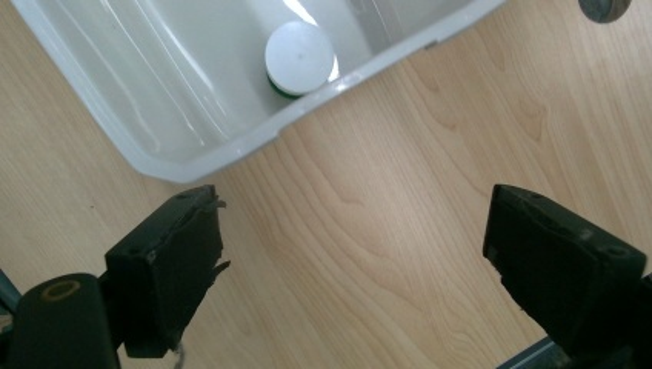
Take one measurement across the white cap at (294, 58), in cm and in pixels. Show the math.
Actual size ≈ 3.9 cm
Endpoints: (265, 58), (334, 58)
Size in pixels = 334 − 265 = 69 px
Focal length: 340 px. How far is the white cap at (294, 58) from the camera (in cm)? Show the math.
Depth = focal length × actual size / size in pixels = 340 × 3.9 / 69 = 19.2 cm
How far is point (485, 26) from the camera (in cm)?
25.8
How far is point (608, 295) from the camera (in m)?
0.061
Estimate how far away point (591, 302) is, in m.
0.062
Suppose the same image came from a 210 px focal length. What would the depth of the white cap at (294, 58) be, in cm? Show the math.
Depth = focal length × actual size / size in pixels = 210 × 3.9 / 69 = 11.9 cm
